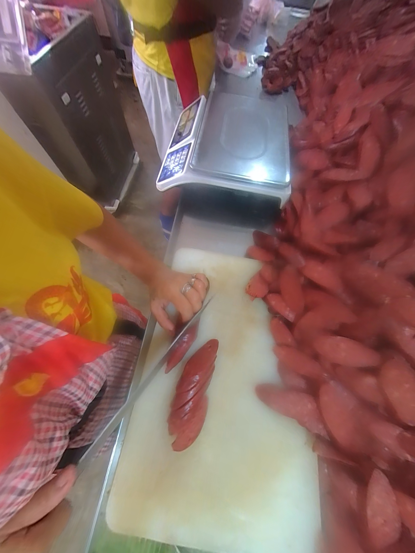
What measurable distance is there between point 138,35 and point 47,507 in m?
1.11

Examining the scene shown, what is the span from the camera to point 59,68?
1154 millimetres

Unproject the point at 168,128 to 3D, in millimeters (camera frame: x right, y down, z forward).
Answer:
(-173, -660, 818)

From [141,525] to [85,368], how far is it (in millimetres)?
234

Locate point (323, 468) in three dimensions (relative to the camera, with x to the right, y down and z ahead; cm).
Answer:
(17.6, 29.2, 28.1)

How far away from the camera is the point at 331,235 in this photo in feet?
1.21

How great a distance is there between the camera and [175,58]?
622 mm

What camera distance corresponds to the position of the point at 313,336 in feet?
1.02

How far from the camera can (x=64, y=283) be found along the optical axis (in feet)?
0.59

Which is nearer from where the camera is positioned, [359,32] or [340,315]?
[340,315]

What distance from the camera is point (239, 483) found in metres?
0.27

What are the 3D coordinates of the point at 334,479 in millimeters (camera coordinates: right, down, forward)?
(188, 301, 273)

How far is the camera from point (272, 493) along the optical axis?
0.27m

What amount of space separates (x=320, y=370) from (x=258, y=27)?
5.853 feet

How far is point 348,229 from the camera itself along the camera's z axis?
358mm

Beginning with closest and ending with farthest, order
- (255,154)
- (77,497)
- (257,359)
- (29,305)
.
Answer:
(29,305)
(257,359)
(255,154)
(77,497)

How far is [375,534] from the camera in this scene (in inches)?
9.48

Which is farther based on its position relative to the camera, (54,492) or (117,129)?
(117,129)

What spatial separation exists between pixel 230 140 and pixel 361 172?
0.990 ft

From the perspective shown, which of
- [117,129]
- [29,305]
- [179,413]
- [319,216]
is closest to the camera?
[29,305]

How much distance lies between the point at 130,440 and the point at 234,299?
27.9 cm

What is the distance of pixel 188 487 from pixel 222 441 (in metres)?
0.07

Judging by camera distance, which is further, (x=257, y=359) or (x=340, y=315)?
(x=257, y=359)
